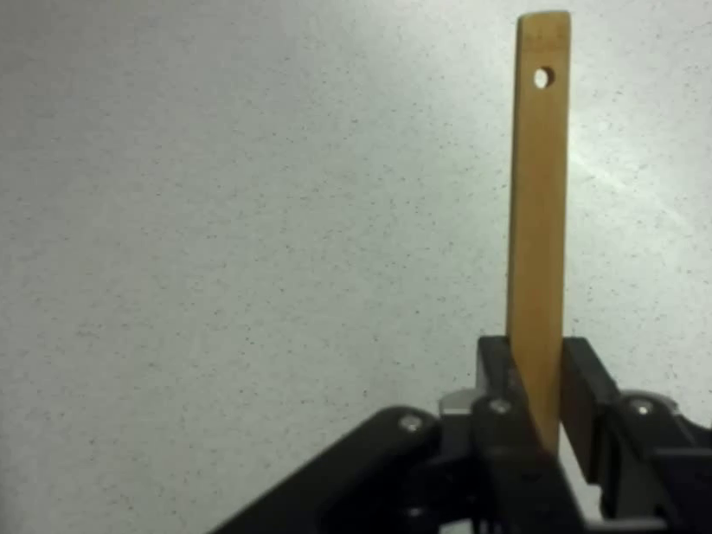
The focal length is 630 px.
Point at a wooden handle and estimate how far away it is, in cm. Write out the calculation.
Pixel: (539, 150)
Opposite edges: (510, 230), (564, 232)
Span in pixels = √((564 - 510)² + (232 - 230)²) = 54 px
Actual span ≈ 1.4 cm
Distance from the camera = focal length × actual span / span in pixels = 630 × 1.4 / 54 = 16.3 cm
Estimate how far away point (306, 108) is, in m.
0.409
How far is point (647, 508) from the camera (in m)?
0.105
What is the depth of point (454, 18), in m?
0.409
